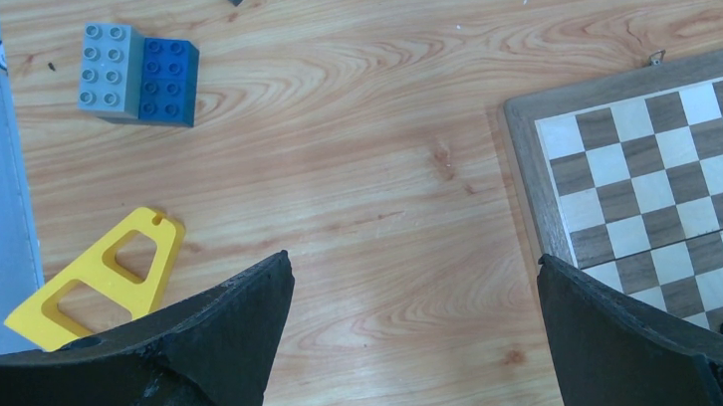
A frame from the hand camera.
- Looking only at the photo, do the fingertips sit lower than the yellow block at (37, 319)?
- No.
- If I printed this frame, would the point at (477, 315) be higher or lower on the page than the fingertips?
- In the frame, the point at (477, 315) appears lower than the fingertips.
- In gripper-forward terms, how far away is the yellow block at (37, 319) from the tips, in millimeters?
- 51 mm more.
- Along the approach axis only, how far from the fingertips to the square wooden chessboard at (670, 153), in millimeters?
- Roughly 174 mm ahead of the tips.
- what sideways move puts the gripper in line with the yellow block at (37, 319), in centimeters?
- Just about 27.5 cm to the left.
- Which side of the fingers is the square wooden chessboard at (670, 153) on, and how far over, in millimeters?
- It comes to 204 mm to the right.
